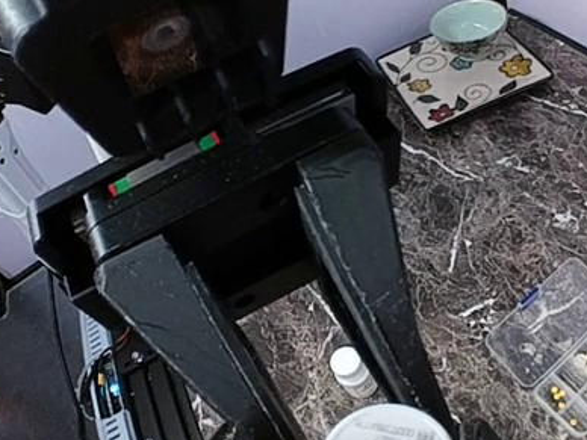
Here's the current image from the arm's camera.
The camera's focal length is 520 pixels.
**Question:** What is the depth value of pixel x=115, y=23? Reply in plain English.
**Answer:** That's 5.4 cm.

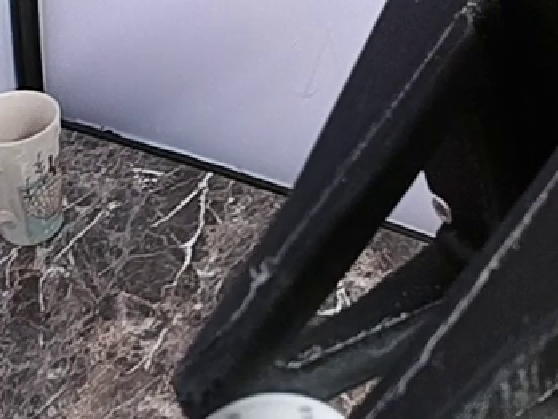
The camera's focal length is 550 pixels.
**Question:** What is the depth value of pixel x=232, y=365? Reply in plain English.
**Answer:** That's 7.6 cm.

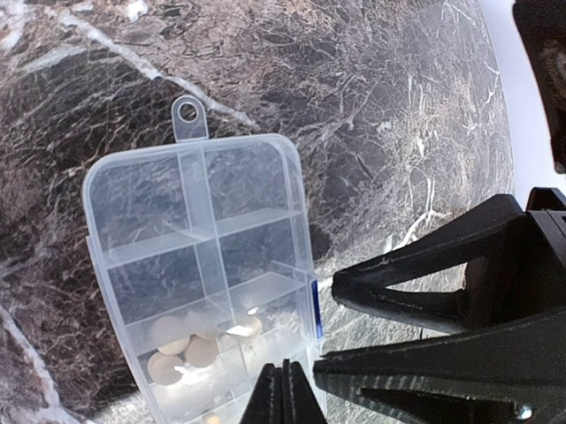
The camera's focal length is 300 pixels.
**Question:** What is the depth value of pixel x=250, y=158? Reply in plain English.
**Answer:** That's 10.6 cm.

